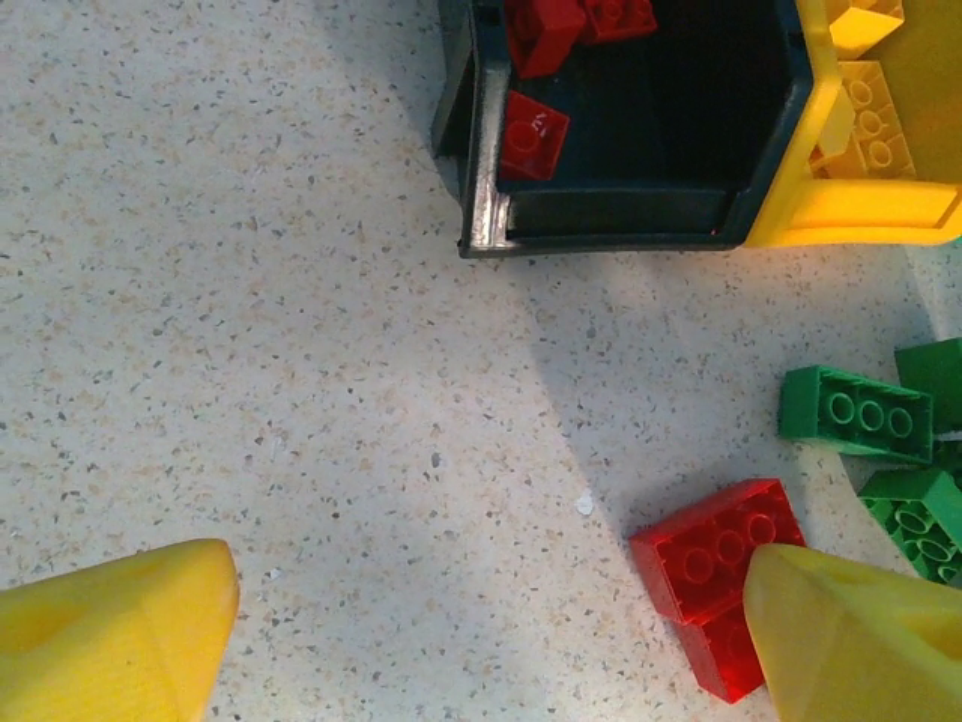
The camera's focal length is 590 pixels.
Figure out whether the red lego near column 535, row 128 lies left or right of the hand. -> right
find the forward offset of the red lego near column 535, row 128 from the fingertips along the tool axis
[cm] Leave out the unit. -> 17.9
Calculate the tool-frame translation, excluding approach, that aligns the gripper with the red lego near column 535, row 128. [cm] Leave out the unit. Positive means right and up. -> [1.7, 5.0]
